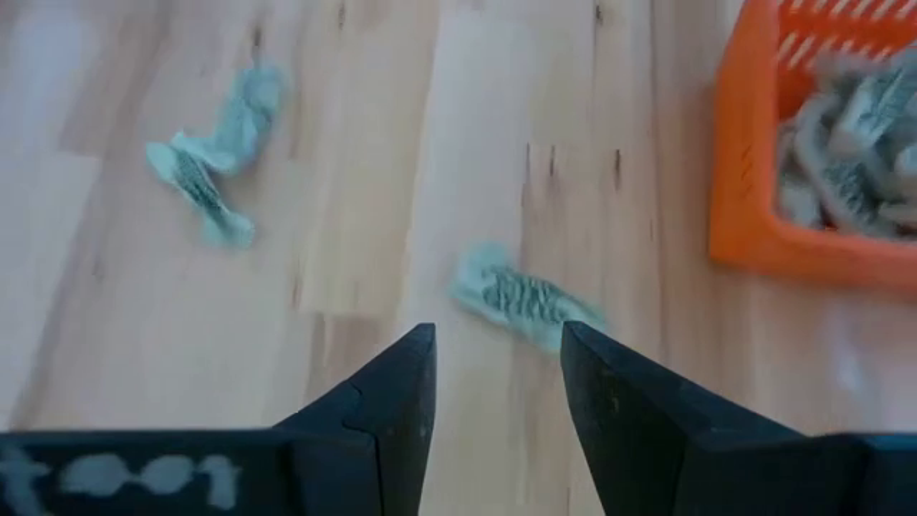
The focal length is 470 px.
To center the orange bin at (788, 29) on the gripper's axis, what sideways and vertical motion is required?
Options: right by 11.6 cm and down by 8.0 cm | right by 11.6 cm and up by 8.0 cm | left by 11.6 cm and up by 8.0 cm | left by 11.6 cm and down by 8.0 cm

right by 11.6 cm and up by 8.0 cm

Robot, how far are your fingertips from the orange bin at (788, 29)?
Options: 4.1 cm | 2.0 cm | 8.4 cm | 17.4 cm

17.4 cm

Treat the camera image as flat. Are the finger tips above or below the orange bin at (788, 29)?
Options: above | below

below

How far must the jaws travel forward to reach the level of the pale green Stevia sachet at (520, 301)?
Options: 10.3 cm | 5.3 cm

5.3 cm

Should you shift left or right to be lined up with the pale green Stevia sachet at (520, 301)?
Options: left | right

right

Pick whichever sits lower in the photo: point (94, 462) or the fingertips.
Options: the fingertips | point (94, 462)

point (94, 462)

